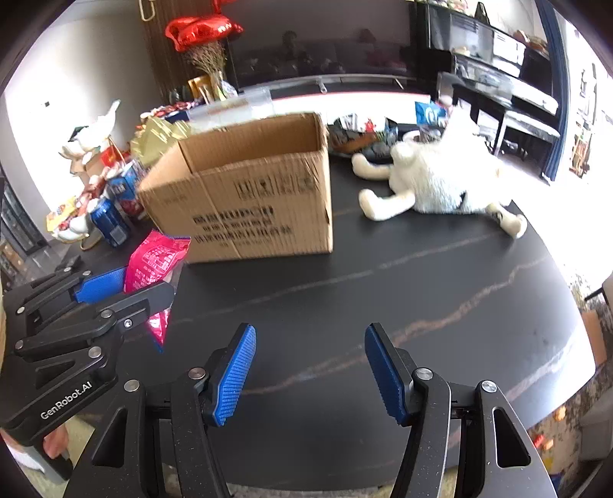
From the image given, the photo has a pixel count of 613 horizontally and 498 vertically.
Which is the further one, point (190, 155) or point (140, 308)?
point (190, 155)

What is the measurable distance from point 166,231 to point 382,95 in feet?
4.530

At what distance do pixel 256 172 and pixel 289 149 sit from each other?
154 mm

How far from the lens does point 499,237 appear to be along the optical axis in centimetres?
30.9

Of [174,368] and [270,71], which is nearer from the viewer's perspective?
[174,368]

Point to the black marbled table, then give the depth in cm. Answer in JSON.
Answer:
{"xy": [422, 291], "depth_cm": 27.1}

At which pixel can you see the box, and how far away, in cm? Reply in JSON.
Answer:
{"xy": [245, 192], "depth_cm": 23.4}

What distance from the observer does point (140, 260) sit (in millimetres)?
123

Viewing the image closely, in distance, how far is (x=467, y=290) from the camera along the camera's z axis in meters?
0.261

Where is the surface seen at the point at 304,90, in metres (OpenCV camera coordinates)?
(-0.033, -1.081, 1.180)

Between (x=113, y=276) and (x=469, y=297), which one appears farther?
(x=469, y=297)

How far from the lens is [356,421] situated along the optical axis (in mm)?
191

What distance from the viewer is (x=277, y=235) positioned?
0.290 metres

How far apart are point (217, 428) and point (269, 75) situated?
1.760 m

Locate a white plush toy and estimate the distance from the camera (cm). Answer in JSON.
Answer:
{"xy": [441, 180], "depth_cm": 30.0}

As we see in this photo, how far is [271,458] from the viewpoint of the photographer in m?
0.173

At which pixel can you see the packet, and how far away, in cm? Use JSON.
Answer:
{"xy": [155, 261], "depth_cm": 12.1}

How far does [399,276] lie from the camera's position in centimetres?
28.9

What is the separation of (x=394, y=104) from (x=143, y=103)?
323.0 cm

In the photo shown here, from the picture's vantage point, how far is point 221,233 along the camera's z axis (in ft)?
0.935

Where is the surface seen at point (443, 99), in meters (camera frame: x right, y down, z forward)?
(0.907, -1.121, 1.125)
